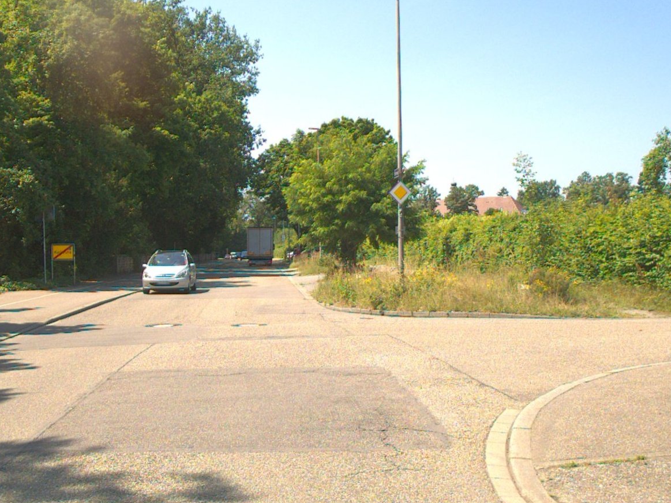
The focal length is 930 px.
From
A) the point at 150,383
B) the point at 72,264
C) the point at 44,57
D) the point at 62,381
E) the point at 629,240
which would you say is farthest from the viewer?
the point at 72,264

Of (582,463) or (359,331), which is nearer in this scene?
(582,463)

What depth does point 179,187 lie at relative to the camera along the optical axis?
69.6m

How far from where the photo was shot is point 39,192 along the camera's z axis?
35.4 metres

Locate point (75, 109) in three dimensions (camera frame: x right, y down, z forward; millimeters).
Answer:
(-11640, -6087, 41161)

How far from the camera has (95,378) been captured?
36.2 ft

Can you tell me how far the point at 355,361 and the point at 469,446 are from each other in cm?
499

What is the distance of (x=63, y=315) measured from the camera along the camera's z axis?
22956mm

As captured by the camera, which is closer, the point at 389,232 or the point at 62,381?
the point at 62,381

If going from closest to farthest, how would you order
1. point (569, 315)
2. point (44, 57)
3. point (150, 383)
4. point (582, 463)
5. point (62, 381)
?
point (582, 463), point (150, 383), point (62, 381), point (569, 315), point (44, 57)

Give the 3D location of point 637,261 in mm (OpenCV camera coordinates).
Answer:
(6675, 197, 21044)

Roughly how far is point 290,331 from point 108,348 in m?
3.72

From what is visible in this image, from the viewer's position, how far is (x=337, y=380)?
10283mm

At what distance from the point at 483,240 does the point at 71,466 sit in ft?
99.5

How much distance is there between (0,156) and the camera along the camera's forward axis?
36.3 m

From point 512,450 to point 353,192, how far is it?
3408cm

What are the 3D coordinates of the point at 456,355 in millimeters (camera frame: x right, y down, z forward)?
(1606, 1320, 12603)

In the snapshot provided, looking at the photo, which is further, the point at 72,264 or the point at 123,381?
the point at 72,264

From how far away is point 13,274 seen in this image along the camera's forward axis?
39068 millimetres

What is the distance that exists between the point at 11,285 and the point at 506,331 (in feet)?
78.1

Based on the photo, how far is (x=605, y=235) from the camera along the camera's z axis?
2376cm

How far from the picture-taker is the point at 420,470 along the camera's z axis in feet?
21.4

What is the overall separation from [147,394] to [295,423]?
2226 mm
